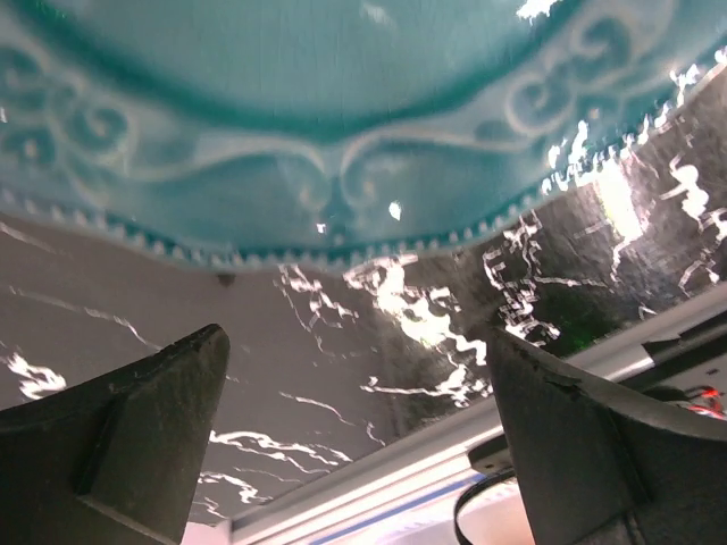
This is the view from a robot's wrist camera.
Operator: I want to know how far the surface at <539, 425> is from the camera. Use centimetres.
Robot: The camera is 10.6 centimetres from the surface at <539, 425>.
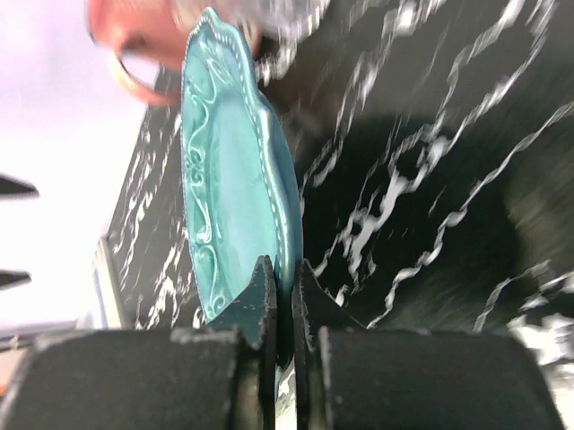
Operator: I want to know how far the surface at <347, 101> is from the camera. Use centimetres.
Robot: The camera is 22.6 centimetres from the surface at <347, 101>.
